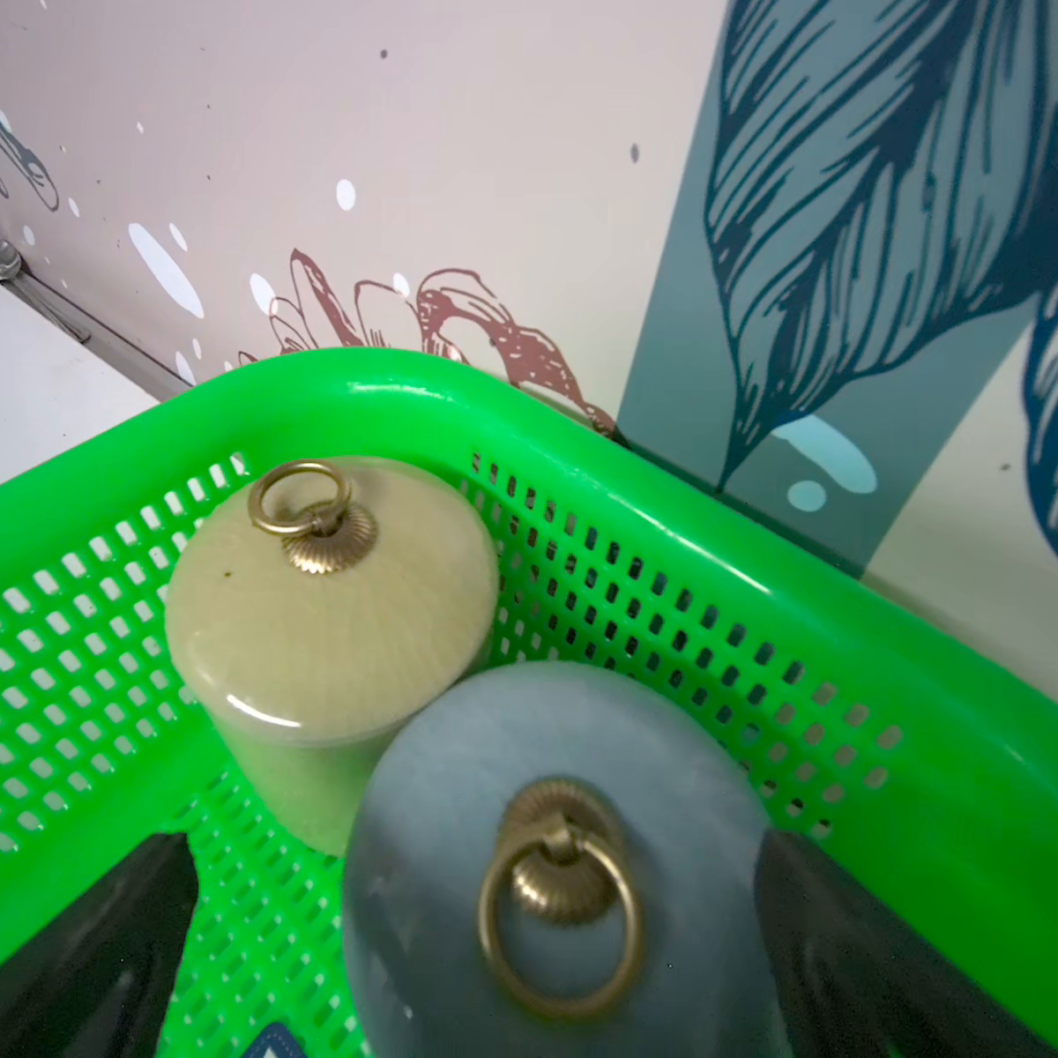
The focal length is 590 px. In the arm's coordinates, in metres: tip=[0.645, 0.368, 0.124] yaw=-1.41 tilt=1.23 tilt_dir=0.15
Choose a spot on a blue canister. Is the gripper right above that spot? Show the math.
Blue canister: at (622, 901)
Going straight down, the gripper lands at: (469, 880)
Offset right in the image: about 0.025 m
Offset up in the image: about -0.003 m
Image right, in the arm's axes = (cos(yaw), sin(yaw)) = (cos(-1.41), sin(-1.41)) = (0.160, -0.987)
Image up, in the arm's axes = (-sin(yaw), cos(yaw)) = (0.987, 0.160)
Move = offset right * image right + offset up * image up = 0.025 * (0.160, -0.987) + (-0.003) * (0.987, 0.160) = (0.001, -0.025) m
Target = tip + move = (0.645, 0.368) + (0.001, -0.025) = (0.646, 0.343) m
Distance to move = sqrt(0.001^2 + (-0.025)^2) = 0.025 m
Lined up (within 0.02 m)? 0.025 >= 0.02, so no
